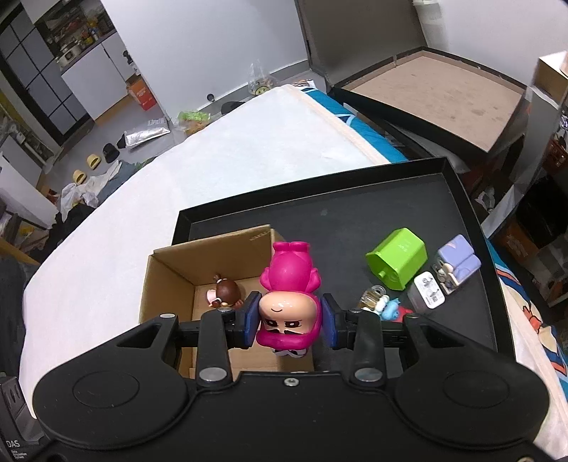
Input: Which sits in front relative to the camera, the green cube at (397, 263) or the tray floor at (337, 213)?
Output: the green cube
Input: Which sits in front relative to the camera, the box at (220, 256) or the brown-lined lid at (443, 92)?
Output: the box
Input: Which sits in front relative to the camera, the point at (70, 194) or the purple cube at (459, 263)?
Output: the purple cube at (459, 263)
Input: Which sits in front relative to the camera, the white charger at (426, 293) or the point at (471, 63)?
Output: the white charger at (426, 293)
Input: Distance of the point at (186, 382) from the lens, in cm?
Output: 5.2 centimetres
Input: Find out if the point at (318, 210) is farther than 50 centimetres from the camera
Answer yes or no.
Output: no
